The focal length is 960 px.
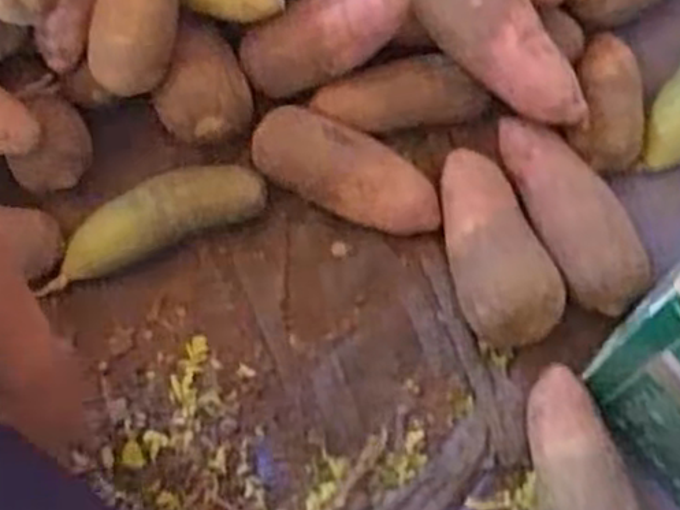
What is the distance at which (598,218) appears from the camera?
30.43 inches

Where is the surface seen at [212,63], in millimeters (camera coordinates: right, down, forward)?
(-108, -163, 798)

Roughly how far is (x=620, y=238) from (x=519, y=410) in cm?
15.5

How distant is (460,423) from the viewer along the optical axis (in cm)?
77.5

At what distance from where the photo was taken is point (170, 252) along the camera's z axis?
2.670 ft

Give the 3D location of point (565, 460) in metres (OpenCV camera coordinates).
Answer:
(0.160, 0.144, 0.724)

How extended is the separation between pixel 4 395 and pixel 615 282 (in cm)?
46.8

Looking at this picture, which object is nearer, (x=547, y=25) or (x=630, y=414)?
(x=630, y=414)

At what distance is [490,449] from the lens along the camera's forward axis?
0.766 meters

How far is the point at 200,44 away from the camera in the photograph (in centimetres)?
79.4

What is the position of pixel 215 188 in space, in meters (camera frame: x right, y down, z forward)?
(-0.103, -0.056, 0.786)

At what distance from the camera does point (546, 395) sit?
2.457 ft

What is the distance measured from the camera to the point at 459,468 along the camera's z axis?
762 mm

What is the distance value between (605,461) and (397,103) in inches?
12.70

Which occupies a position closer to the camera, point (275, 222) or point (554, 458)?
point (554, 458)

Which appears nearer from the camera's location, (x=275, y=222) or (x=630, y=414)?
(x=630, y=414)

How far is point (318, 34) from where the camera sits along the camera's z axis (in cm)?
77.9

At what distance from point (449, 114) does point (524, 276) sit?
165 mm

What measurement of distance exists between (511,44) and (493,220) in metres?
0.143

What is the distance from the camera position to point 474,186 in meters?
0.785

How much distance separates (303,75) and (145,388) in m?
0.290
